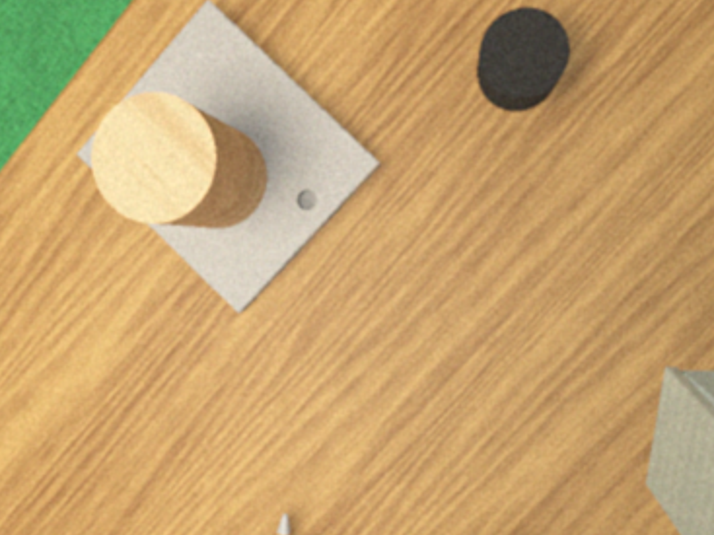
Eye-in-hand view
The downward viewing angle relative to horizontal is 84°.
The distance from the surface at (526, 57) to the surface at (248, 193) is 10 centimeters.
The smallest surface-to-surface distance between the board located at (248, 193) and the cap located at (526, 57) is 4 centimeters.
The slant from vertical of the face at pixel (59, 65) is 90°.
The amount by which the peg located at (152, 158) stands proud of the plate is 7 centimeters.
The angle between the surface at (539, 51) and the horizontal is 0°.
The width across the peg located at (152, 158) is 4 centimeters.
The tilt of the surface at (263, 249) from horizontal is 0°.
